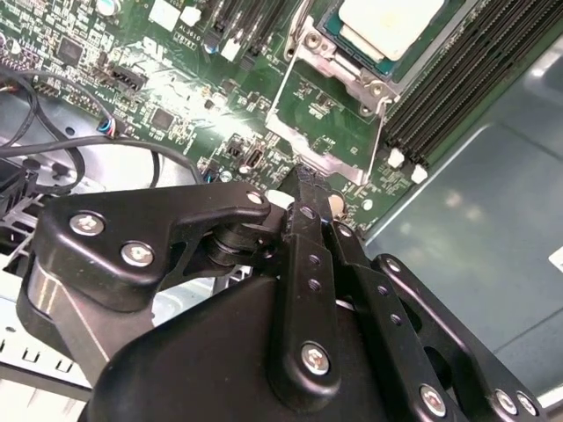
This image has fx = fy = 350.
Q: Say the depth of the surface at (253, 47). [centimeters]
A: 18.2
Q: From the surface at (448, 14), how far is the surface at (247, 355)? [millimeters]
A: 200
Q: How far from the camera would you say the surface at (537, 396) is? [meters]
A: 0.119
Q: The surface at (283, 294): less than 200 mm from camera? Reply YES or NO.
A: YES
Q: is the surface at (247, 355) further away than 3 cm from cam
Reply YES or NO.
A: YES
